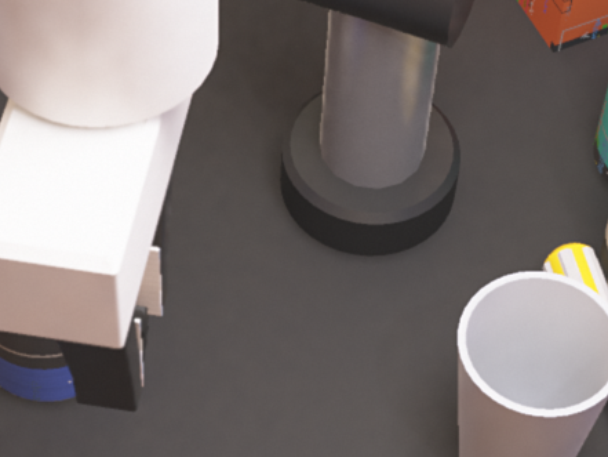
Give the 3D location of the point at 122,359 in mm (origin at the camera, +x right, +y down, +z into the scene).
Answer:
(-53, 38, 596)

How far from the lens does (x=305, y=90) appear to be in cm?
106.3

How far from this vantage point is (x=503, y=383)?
0.933 m

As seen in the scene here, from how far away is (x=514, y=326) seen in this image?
0.901 m

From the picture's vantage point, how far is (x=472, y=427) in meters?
0.882

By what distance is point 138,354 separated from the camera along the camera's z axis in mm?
618

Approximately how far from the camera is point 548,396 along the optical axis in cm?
93.4

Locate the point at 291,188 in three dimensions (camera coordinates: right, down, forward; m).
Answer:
(-0.006, -0.020, 0.994)

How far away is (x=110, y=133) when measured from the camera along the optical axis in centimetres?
52.1

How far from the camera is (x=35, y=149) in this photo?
1.697 ft

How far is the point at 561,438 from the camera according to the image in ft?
2.827
